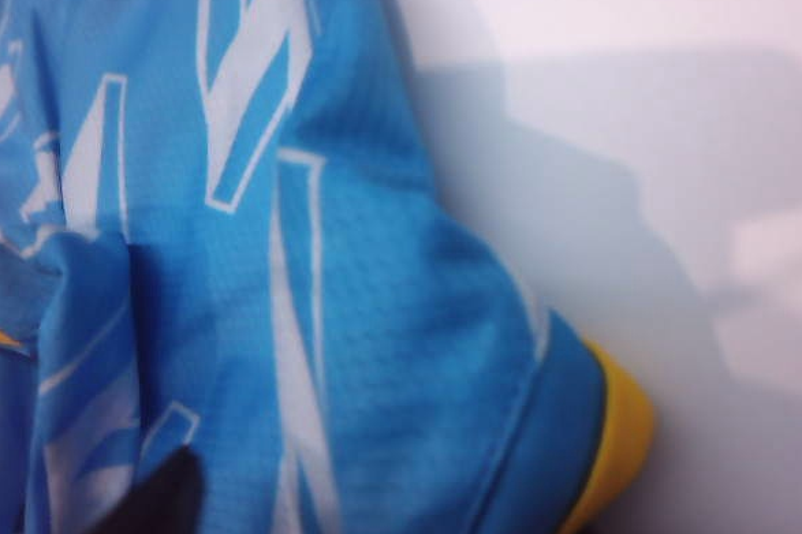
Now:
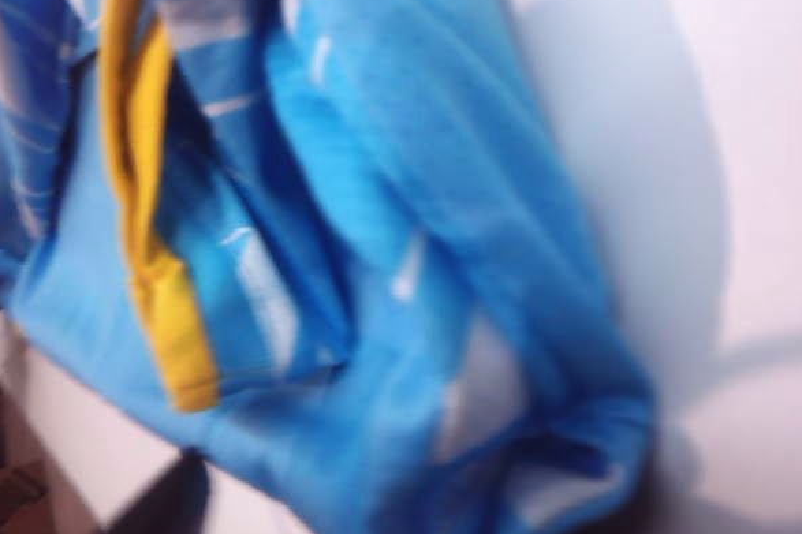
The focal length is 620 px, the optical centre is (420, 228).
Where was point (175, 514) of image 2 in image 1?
on the gripper
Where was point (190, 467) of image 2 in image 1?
on the gripper
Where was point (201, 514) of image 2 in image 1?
on the gripper
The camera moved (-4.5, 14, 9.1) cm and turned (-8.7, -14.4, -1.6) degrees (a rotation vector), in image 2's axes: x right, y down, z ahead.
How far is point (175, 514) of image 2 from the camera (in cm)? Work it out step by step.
Match in image 1: it moves with the camera, so can't triangulate
Depth by eye ≈ 8.3 cm
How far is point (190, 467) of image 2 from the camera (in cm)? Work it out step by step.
Match in image 1: it moves with the camera, so can't triangulate
Depth by eye ≈ 9.1 cm
